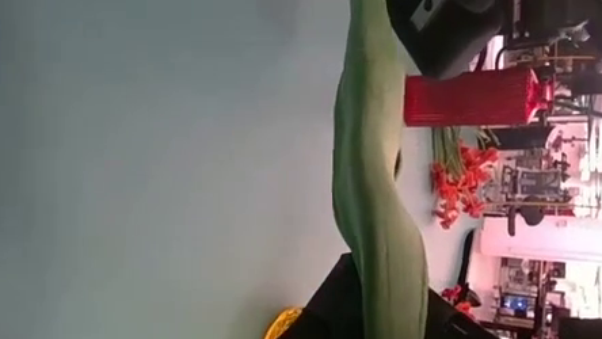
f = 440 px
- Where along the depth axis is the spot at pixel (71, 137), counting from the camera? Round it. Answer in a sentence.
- Its depth is about 14 cm.
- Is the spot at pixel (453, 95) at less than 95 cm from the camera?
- Yep
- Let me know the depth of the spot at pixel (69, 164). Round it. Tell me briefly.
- Roughly 14 cm from the viewpoint.
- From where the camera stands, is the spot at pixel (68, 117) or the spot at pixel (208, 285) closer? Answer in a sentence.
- The spot at pixel (68, 117) is in front.
